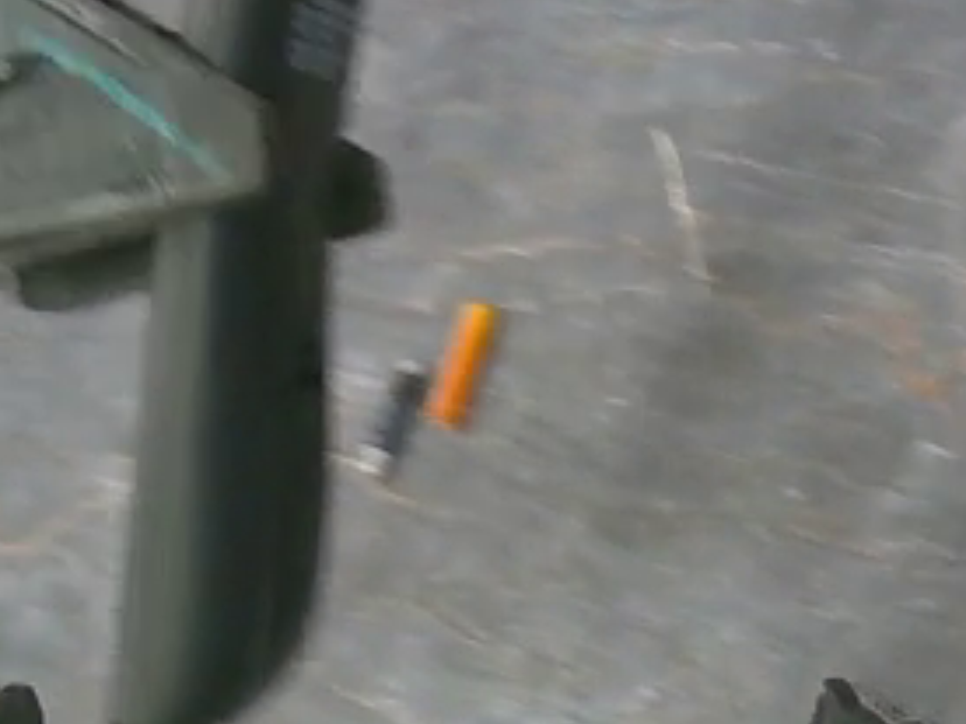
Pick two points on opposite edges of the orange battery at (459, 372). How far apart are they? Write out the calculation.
Real size ≈ 4.3 cm
Endpoints: (441, 425), (483, 306)
Size in the image = √((483 − 441)² + (425 − 306)²) = 126 px
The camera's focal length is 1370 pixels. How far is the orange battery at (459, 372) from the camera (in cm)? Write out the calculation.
Distance from the camera = focal length × real size ÷ size in the image = 1370 × 4.3 ÷ 126 = 46.8 cm
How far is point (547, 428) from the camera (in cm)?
44.3
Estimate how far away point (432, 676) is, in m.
0.436
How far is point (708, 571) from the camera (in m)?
0.395
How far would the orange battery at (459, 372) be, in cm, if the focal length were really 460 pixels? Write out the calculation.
Distance from the camera = focal length × real size ÷ size in the image = 460 × 4.3 ÷ 126 = 15.7 cm
